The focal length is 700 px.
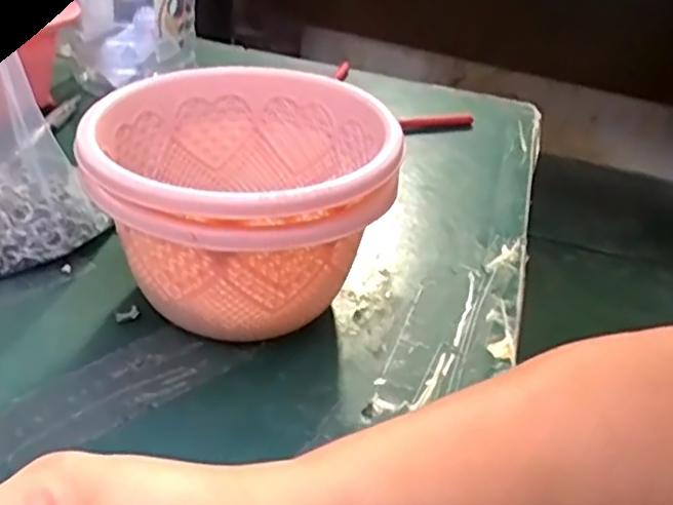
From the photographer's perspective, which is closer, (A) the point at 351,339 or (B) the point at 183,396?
(B) the point at 183,396

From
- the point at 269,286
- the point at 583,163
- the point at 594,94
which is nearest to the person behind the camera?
the point at 269,286

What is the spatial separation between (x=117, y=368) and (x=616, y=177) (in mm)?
2053

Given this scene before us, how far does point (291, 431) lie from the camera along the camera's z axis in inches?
12.33

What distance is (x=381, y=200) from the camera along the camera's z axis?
31.7 cm

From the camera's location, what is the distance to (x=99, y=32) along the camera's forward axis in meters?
0.569

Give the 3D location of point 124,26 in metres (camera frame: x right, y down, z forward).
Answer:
(-0.174, -0.186, 0.577)

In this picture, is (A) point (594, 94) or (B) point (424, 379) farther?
(A) point (594, 94)

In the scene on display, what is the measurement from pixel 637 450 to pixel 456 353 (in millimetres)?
126

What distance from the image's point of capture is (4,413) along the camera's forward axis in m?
0.305

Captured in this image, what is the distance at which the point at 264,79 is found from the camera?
38.6cm

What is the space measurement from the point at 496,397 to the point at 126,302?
20.3 centimetres

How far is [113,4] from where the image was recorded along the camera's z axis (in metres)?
0.582

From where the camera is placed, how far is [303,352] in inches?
14.10

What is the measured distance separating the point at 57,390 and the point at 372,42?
6.406ft

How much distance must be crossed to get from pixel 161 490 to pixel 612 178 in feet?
7.053

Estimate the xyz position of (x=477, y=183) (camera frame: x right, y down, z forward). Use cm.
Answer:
(10.5, -5.2, 52.3)

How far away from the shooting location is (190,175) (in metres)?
0.400

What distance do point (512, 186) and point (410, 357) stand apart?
20.8cm

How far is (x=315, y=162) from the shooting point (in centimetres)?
39.8

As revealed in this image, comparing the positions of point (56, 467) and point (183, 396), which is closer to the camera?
point (56, 467)

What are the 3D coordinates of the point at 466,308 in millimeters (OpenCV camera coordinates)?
(74, 32, 399)

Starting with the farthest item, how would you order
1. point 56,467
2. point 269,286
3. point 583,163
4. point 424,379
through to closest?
point 583,163 → point 424,379 → point 269,286 → point 56,467
